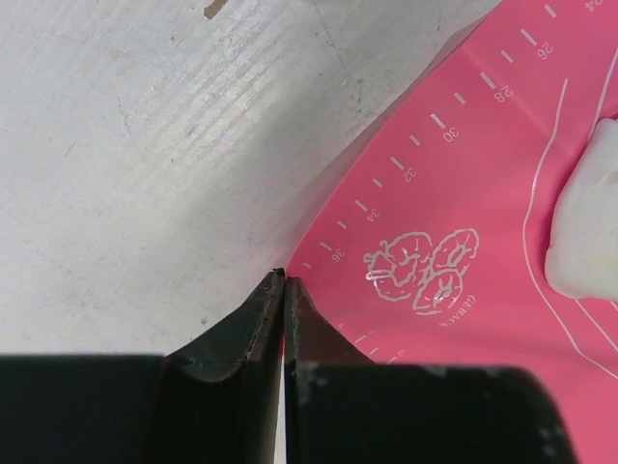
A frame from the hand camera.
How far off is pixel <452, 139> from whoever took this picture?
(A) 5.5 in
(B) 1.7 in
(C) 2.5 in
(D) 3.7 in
(A) 5.5 in
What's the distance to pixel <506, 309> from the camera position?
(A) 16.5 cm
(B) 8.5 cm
(A) 16.5 cm
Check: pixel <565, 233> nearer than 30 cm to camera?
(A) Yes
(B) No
(A) Yes
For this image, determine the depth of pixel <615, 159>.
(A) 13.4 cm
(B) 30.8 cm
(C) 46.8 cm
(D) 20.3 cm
(A) 13.4 cm
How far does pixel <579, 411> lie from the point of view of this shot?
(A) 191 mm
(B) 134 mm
(A) 191 mm
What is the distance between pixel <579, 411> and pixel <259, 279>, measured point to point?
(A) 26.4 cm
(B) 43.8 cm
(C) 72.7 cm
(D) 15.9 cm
(D) 15.9 cm
